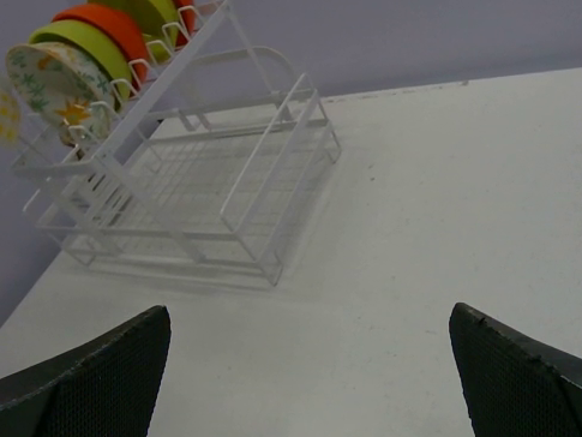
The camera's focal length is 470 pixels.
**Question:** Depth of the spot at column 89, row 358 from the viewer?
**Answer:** 9.9 centimetres.

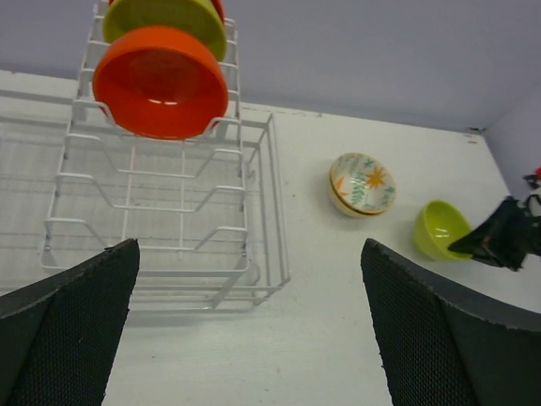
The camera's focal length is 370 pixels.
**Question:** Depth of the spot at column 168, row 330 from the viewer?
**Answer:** 48.2 centimetres.

